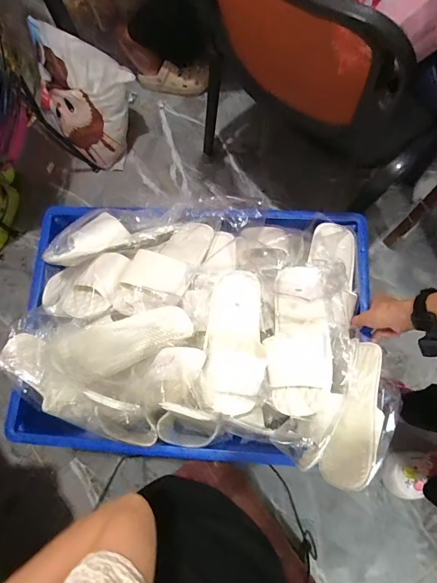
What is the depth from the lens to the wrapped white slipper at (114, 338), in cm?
57.7
